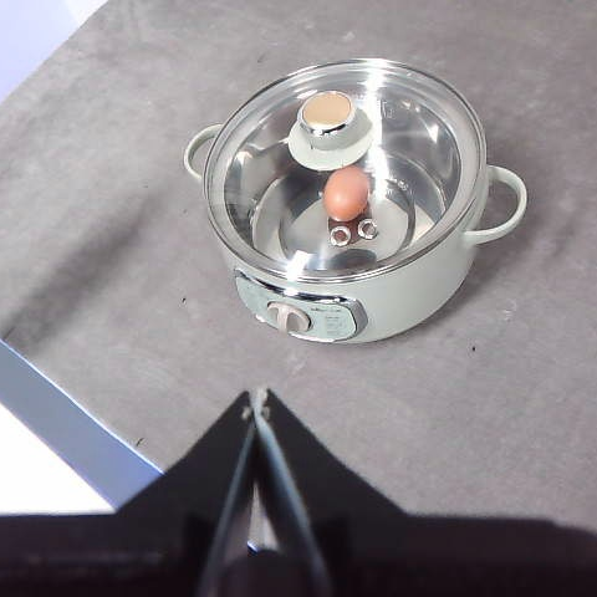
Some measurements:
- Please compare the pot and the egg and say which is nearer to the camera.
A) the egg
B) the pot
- B
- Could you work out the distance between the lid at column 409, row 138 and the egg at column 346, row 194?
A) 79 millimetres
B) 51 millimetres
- A
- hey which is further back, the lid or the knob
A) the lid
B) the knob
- A
